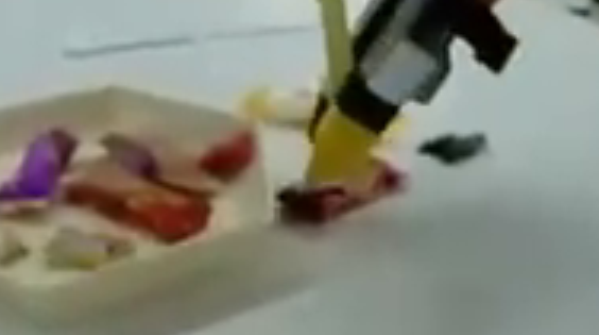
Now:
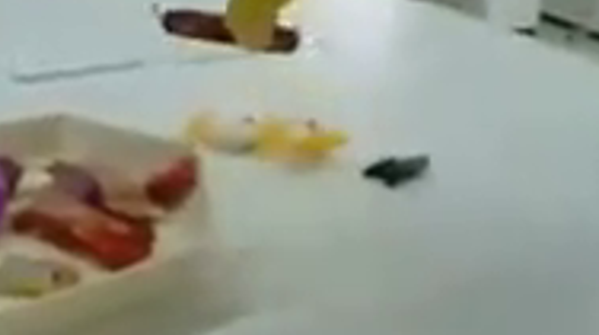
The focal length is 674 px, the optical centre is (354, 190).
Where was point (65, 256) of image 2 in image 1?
[119, 229]
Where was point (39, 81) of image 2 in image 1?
[92, 55]
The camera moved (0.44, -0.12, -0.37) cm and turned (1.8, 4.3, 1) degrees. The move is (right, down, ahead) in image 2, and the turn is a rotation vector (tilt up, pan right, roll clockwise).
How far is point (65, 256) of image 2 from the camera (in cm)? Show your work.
Same point in image 1: (119, 229)
Lens distortion: too large to triangulate
Estimated depth ≈ 32.5 cm
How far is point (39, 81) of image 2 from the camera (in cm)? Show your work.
Same point in image 1: (92, 55)
Lens distortion: too large to triangulate
Estimated depth ≈ 57.0 cm
